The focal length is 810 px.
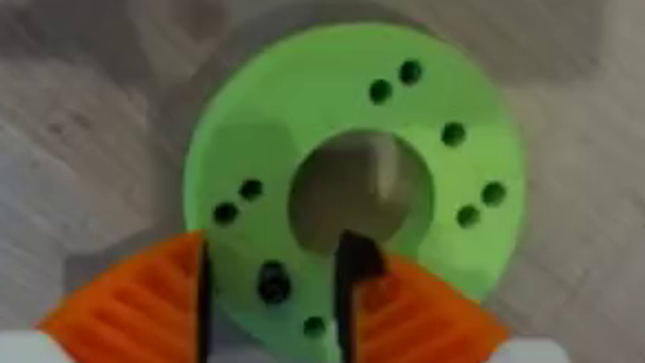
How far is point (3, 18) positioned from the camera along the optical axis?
0.195 metres

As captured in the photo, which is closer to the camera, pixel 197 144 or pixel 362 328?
pixel 362 328

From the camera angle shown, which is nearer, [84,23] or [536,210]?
[84,23]

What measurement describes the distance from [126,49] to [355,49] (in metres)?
0.058

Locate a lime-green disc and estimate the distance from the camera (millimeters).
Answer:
(395, 117), 200 millimeters

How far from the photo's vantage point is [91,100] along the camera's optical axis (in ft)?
0.666

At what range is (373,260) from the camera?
18.6cm

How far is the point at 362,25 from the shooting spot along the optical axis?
195mm

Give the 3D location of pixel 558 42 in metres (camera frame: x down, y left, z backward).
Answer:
(-0.037, -0.063, -0.226)

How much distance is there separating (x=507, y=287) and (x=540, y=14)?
0.076m

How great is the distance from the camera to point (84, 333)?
0.163 meters

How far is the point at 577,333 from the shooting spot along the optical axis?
24.3 centimetres

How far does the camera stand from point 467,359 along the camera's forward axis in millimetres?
165

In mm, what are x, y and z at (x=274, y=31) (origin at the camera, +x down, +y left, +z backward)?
(-38, 13, -210)

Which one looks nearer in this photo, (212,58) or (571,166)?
(212,58)

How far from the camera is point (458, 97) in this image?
202mm

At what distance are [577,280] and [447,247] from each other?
2.11 inches

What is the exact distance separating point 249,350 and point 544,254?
0.292 ft
